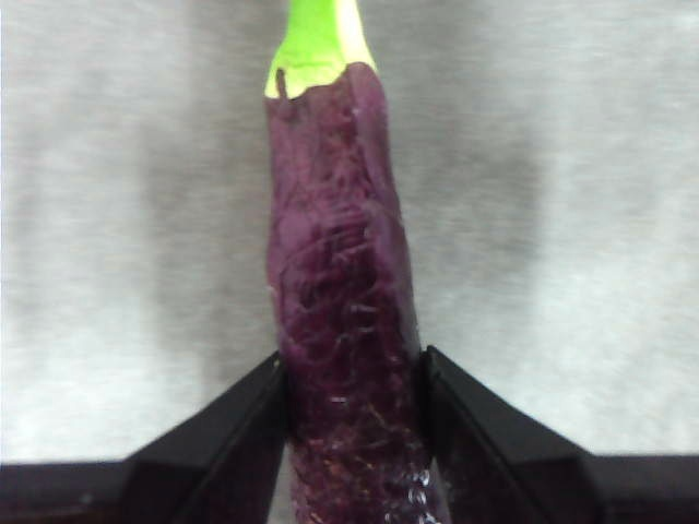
> closest to cam between the point at <84, 373> and the eggplant located at <344, 294>?
eggplant located at <344, 294>
> If I'm looking through this camera, how far away is the point at <369, 263> (cm)?
10
> Depth reading at the point at <122, 49> (cm)?
13
> Distance between the eggplant located at <344, 294> and the point at <107, 257> please
Measure in cm.
7
